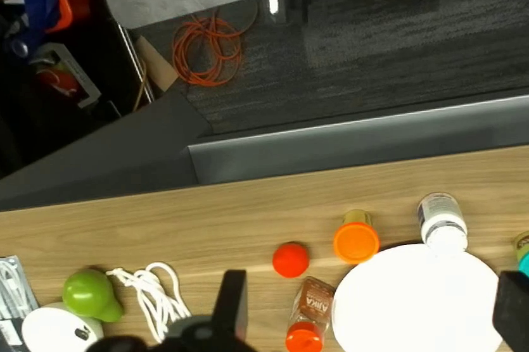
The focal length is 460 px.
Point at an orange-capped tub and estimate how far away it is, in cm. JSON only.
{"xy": [355, 242], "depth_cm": 52.7}
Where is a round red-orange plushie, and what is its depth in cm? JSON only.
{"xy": [291, 259], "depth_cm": 56.5}
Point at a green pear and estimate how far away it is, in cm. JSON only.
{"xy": [92, 294], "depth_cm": 64.4}
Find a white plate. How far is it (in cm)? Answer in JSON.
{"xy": [416, 321], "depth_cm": 62.0}
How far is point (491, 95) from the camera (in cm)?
130.6
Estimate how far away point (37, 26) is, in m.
1.26
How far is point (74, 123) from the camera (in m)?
1.20
